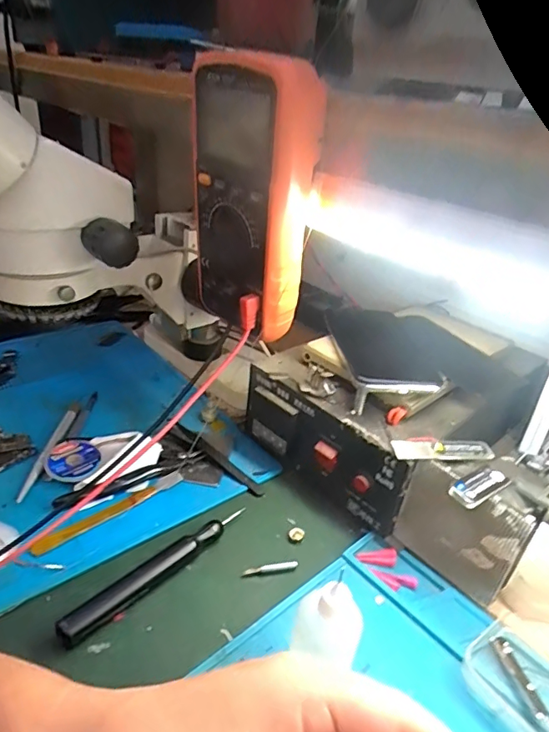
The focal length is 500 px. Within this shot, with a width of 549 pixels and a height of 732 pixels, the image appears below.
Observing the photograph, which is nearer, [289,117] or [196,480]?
[289,117]

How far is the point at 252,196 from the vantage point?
1.040 feet

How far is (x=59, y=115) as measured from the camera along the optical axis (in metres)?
0.63

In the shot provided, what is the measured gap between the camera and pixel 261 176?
0.30 metres

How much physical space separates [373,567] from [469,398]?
6.31 inches

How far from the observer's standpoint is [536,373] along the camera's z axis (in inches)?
18.87

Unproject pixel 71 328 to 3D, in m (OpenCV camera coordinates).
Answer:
(-0.250, -0.047, 0.611)

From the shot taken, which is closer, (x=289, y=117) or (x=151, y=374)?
(x=289, y=117)

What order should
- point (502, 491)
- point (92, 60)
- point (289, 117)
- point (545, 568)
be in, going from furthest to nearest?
point (92, 60) > point (545, 568) > point (502, 491) > point (289, 117)

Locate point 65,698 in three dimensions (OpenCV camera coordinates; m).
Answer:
(-0.081, 0.129, 0.193)

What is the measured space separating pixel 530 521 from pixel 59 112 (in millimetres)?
677

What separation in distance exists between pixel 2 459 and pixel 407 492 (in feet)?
1.08

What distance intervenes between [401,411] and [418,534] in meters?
0.09

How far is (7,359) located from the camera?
1.808 feet

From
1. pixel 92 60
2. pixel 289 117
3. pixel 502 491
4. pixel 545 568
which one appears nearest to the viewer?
pixel 289 117

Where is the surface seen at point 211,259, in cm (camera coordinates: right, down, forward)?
(-4.8, -8.2, 38.1)

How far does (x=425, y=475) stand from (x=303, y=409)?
0.11 meters

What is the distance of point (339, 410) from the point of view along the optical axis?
15.24 inches

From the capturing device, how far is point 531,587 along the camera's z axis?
1.164 ft

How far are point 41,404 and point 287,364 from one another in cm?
24.3

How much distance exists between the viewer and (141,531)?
1.217 ft

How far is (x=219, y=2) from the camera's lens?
0.58m

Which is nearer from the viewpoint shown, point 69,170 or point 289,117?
point 289,117
